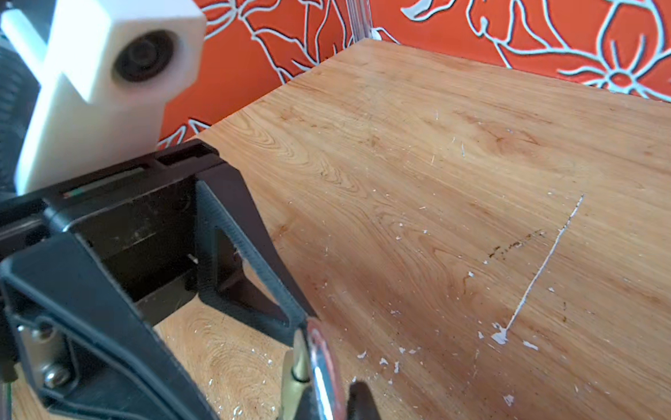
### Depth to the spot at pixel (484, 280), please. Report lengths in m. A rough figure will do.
about 0.34m

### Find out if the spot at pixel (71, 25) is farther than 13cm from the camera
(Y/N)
N

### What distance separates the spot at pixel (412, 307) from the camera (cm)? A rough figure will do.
about 34cm

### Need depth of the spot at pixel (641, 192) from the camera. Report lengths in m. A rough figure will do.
about 0.37m

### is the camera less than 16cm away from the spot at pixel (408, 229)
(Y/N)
N

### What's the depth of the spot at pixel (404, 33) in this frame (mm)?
about 760mm

